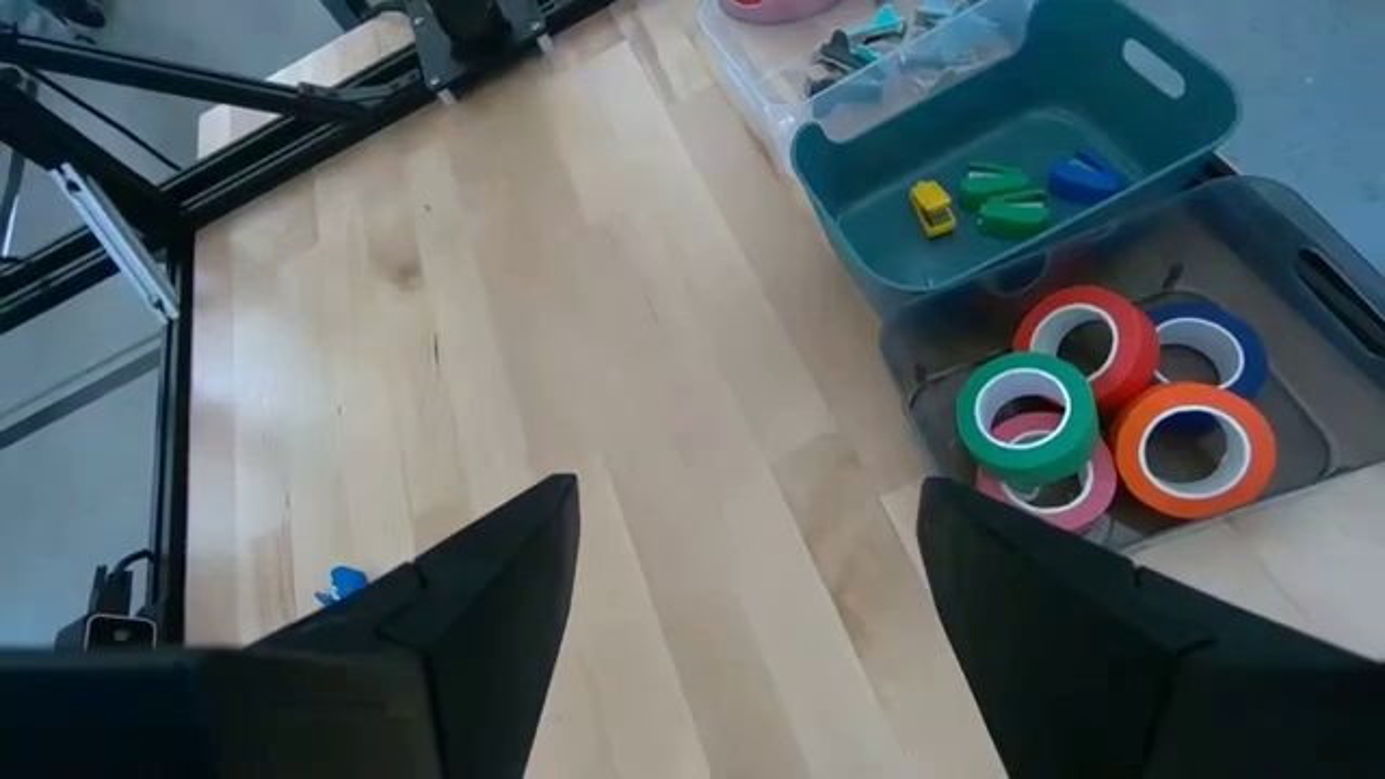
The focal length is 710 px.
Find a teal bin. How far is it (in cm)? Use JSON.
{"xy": [1104, 87], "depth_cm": 42.3}
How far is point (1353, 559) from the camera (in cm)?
31.7
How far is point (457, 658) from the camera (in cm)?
6.4
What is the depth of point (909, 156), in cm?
46.5
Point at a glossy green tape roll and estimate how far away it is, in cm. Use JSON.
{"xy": [1026, 375], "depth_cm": 34.1}
